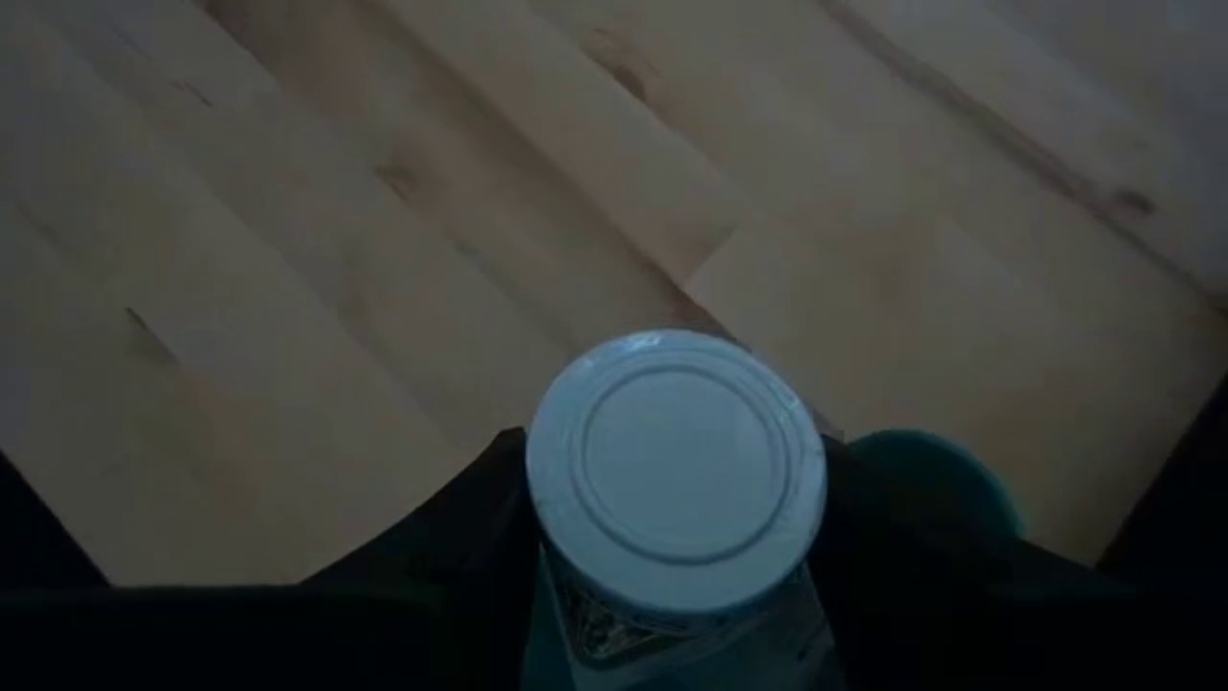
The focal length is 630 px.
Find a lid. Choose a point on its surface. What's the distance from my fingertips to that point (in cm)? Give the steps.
Where the fingertips would meet: at (680, 456), depth ≈ 10.9 cm
Lid: at (680, 469), depth ≈ 9.3 cm
Forward = object depth - fingertip depth = 9.3 - 10.9 = -1.6 cm
Right of the fingertips ≈ -0.2 cm
Down from the fingertips ≈ -0.1 cm
Distance = sqrt(forward^2 + right^2 + down^2) = sqrt((-1.6)^2 + (-0.2)^2 + (-0.1)^2) = 1.6 cm
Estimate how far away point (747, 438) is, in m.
0.096
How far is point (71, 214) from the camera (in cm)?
22.2
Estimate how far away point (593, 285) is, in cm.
22.5
